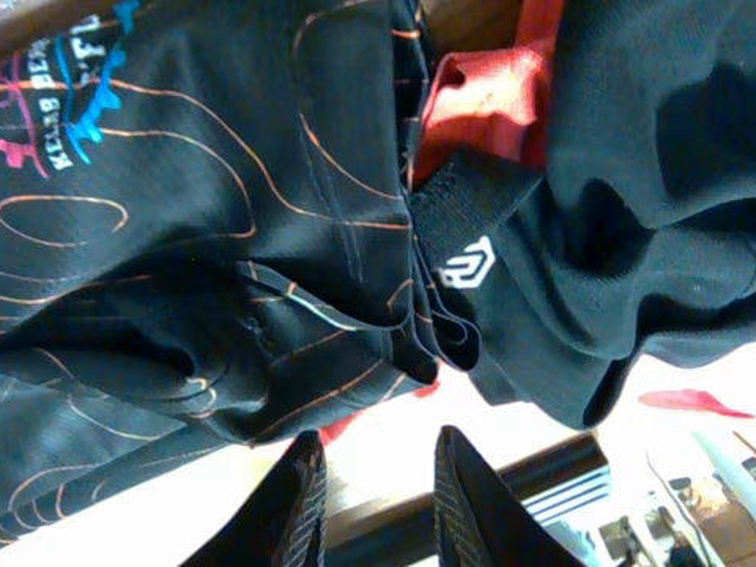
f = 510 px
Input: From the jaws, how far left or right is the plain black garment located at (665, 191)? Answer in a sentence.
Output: Measured left/right from the fingertips, the plain black garment located at (665, 191) sits 7.2 centimetres to the right.
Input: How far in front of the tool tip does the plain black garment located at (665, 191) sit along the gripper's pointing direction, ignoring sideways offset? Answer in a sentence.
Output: Along the tool axis, the plain black garment located at (665, 191) sits beyond the tool tip by 5.4 centimetres.
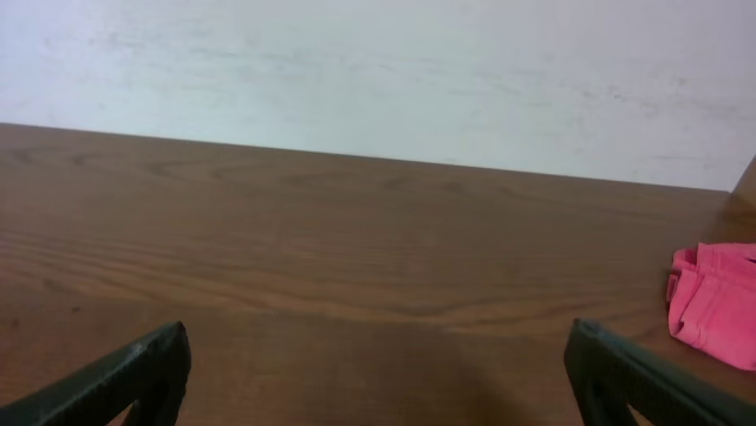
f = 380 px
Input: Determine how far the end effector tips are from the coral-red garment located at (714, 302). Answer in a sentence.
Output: Measured at the fingertips, my distance to the coral-red garment located at (714, 302) is 39.7 centimetres.
